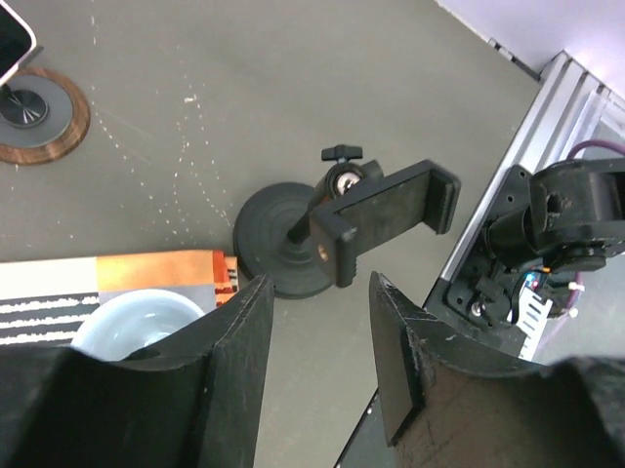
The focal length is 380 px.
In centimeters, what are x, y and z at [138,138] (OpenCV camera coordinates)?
(-16.8, -9.0, 35.6)

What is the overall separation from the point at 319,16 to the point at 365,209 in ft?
1.201

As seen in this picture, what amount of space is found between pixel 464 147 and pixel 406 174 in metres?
0.307

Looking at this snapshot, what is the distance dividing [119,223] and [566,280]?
18.59 inches

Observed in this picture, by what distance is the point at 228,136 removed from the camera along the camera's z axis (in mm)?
378

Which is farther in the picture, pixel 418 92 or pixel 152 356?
pixel 418 92

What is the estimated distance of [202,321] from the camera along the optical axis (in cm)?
9.6

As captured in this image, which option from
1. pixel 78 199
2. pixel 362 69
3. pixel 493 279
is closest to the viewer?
pixel 78 199

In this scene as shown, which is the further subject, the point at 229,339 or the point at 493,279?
the point at 493,279

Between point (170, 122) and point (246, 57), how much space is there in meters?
0.112

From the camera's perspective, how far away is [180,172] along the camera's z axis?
0.358 meters

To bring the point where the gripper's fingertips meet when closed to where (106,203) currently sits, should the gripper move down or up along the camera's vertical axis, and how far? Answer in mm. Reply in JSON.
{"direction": "up", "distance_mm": 47}

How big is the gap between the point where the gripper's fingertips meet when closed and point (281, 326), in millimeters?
211

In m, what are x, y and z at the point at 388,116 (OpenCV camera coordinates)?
(0.080, -0.134, 0.432)

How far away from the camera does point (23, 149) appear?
32.0 cm

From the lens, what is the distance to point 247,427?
0.345 ft

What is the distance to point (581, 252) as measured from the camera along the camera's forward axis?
0.297 m

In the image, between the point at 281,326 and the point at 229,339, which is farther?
the point at 281,326

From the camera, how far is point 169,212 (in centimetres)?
34.6

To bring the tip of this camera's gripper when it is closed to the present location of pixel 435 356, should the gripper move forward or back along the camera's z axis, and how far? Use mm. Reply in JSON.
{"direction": "back", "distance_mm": 79}

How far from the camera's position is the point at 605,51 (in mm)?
503

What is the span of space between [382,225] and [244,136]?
0.242 meters

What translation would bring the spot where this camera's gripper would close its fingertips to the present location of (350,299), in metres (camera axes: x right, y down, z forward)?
(0.030, 0.044, 0.219)

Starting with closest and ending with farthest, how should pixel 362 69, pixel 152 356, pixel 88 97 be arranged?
pixel 152 356 → pixel 88 97 → pixel 362 69

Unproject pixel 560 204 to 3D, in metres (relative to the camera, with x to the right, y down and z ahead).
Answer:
(0.192, -0.024, 0.299)

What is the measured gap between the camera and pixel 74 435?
0.128 feet

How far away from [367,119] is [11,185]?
343 millimetres
